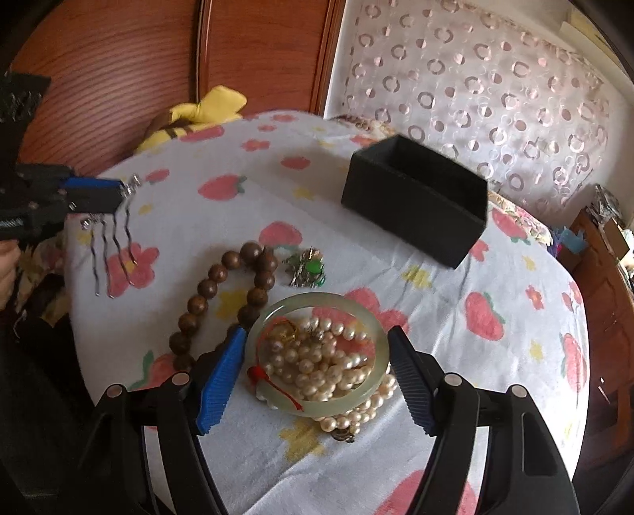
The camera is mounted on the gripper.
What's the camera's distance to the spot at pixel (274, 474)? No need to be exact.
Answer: 3 in
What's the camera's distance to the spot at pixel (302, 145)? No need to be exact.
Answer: 13 in
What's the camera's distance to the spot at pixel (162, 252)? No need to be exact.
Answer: 7 in
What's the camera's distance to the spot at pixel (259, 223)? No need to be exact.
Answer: 8 in
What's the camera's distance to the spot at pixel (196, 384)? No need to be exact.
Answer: 3 in
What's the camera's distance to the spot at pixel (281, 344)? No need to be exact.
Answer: 5 in
